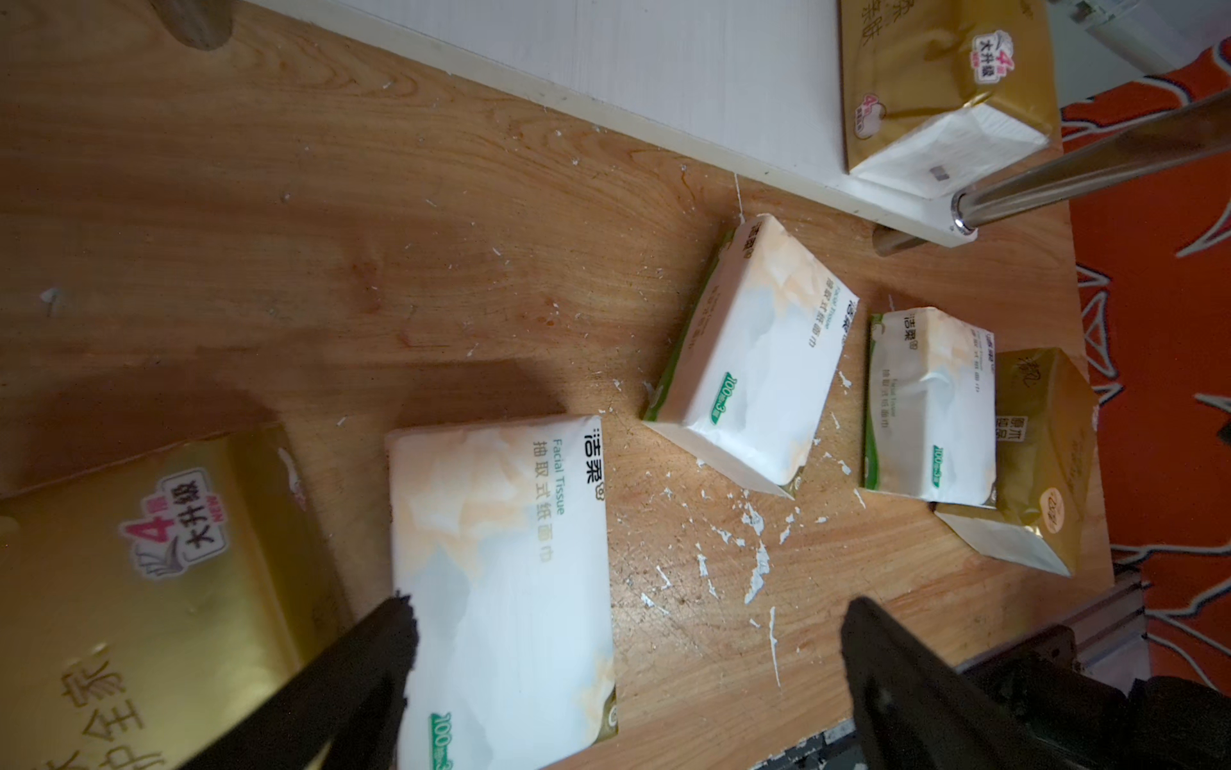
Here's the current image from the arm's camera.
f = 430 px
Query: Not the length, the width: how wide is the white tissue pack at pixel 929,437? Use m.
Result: 0.093 metres
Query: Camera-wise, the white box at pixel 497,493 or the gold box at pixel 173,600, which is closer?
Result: The gold box
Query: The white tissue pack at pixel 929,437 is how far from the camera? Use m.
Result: 0.300 metres
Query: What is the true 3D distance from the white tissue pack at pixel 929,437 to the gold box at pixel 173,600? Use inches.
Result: 15.1 inches
